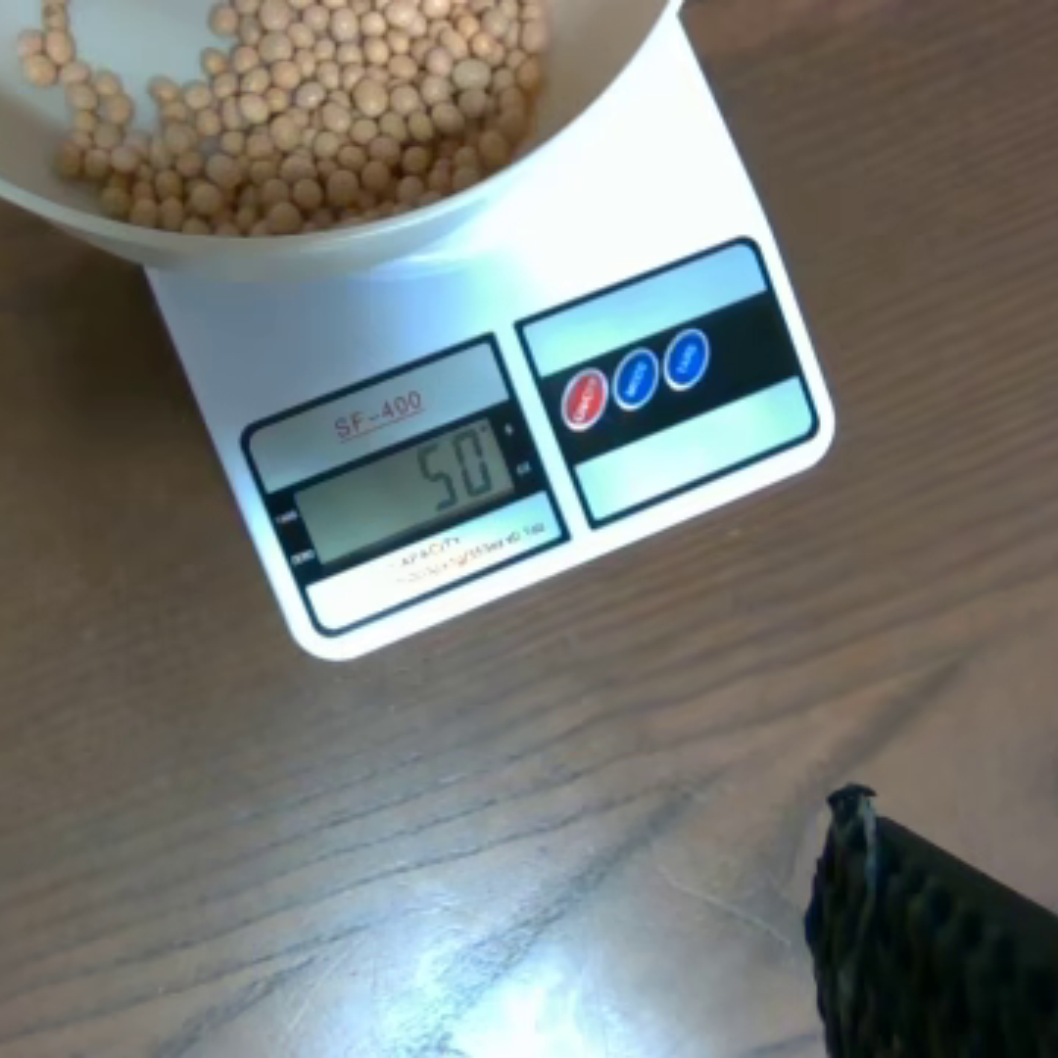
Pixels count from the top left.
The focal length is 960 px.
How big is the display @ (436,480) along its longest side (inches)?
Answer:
The physical length of the display @ (436,480) comes to roughly 2 inches.
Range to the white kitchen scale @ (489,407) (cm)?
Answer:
The camera sees the white kitchen scale @ (489,407) at a depth of 24 centimetres.
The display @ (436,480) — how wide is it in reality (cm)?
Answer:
Width-wise, the display @ (436,480) comes in at 2 centimetres.
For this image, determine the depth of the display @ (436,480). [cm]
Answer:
From where the picture was taken, the display @ (436,480) is about 24 centimetres away.
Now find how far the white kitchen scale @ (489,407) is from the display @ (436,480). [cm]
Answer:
The Euclidean distance from the display @ (436,480) to the white kitchen scale @ (489,407) measures 2 centimetres.
